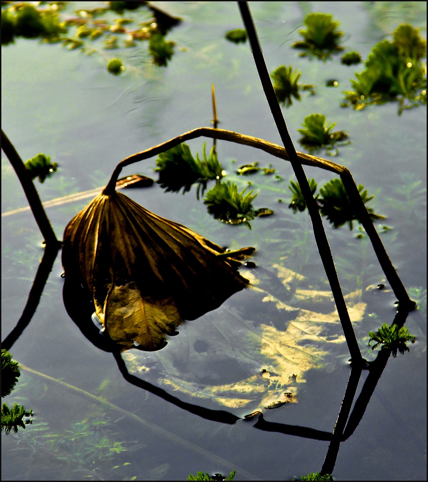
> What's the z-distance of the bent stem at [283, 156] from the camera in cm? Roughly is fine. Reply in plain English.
From the lens, the bent stem at [283, 156] is about 84 cm away.
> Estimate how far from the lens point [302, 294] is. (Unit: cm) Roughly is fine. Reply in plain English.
The picture puts point [302, 294] at a depth of 91 cm.
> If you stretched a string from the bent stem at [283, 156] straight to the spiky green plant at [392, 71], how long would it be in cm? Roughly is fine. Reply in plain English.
The vector from the bent stem at [283, 156] to the spiky green plant at [392, 71] has a length of 52 cm.
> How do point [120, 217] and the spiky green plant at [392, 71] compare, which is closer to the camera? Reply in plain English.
Of point [120, 217] and the spiky green plant at [392, 71], the lower depth value goes to point [120, 217].
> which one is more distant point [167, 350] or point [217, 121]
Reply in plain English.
From the camera's viewpoint, the farther of point [167, 350] and point [217, 121] is point [217, 121].
